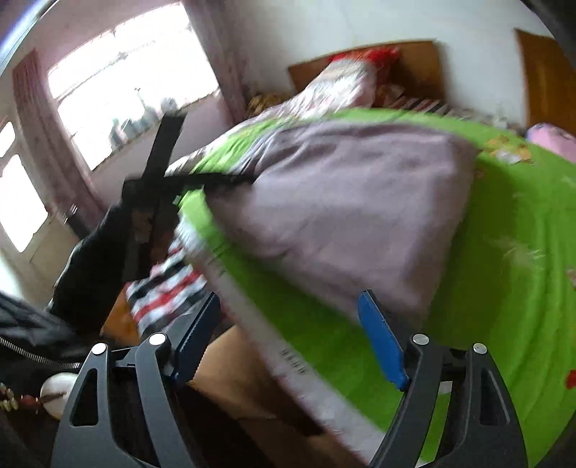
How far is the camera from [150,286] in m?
0.54

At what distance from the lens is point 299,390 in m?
0.12

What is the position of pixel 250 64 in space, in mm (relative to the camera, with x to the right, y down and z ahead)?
(-440, -2040, 1971)

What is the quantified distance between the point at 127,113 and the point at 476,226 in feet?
8.49

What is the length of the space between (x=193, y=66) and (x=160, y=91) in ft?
1.54

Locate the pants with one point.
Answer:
(342,216)

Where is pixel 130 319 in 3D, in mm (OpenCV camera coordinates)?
(-510, 261, 543)

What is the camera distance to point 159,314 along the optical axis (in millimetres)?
462

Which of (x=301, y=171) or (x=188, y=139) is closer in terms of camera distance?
(x=301, y=171)

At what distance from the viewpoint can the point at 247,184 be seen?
25.2cm

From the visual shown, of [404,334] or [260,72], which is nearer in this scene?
[404,334]

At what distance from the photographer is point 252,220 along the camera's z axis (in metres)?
0.20

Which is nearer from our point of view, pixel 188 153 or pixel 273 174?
pixel 273 174

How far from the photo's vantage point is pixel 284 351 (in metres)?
0.14

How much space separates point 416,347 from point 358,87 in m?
1.36

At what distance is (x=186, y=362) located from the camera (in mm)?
66

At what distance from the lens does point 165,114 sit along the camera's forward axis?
195 mm
